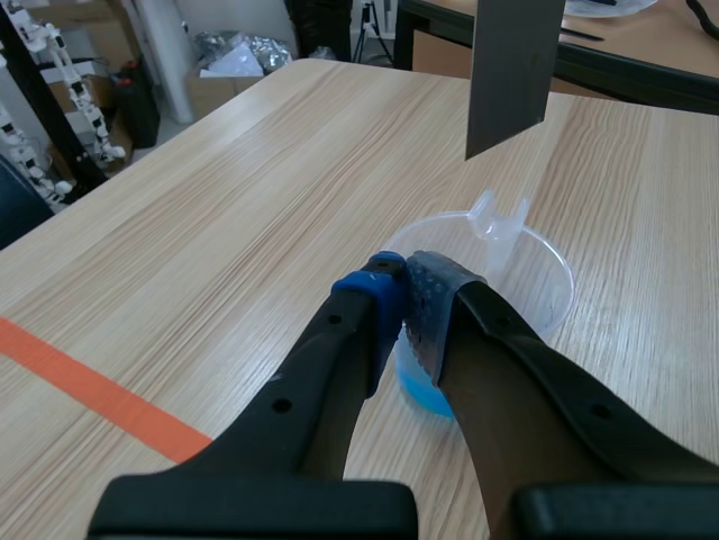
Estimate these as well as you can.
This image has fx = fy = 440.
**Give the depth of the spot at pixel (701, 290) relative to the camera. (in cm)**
~31.1 cm

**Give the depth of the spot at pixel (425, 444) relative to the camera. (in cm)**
~24.2 cm

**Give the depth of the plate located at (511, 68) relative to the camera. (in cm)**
~17.9 cm

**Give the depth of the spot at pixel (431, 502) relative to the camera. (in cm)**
~22.1 cm

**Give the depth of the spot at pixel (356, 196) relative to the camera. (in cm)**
~41.1 cm

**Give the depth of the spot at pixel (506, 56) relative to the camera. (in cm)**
~17.7 cm

